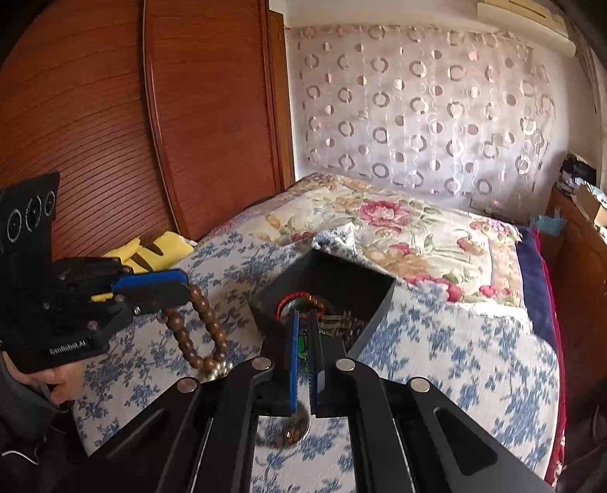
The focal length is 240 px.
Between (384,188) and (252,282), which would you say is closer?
(252,282)

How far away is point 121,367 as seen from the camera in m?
0.233

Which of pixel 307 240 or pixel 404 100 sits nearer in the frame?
pixel 307 240

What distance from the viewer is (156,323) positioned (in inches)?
12.01

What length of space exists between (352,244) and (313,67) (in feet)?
6.061

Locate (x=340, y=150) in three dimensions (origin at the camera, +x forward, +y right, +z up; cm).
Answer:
(209.1, 34.4, 89.3)

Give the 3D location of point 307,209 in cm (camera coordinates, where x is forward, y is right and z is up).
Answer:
(116.9, 2.2, 18.2)

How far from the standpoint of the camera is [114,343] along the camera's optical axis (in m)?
0.267

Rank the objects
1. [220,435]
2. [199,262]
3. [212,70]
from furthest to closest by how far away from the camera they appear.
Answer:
[212,70]
[199,262]
[220,435]

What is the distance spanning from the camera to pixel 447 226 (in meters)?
1.020

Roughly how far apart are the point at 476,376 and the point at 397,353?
0.110 m

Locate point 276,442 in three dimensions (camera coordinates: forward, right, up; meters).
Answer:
(0.172, -0.026, -0.188)

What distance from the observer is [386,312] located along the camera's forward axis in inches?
11.43

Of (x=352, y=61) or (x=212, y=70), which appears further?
(x=352, y=61)

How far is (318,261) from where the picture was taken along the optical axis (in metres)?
0.336

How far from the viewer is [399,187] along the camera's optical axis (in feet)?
6.448

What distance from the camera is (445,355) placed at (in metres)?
0.230

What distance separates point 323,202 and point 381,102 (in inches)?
46.51

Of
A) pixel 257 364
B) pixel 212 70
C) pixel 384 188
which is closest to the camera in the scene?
pixel 257 364

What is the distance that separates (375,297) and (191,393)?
266 mm

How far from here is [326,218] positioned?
1134 mm

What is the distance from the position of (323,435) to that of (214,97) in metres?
1.201

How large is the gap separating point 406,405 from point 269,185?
142.4cm
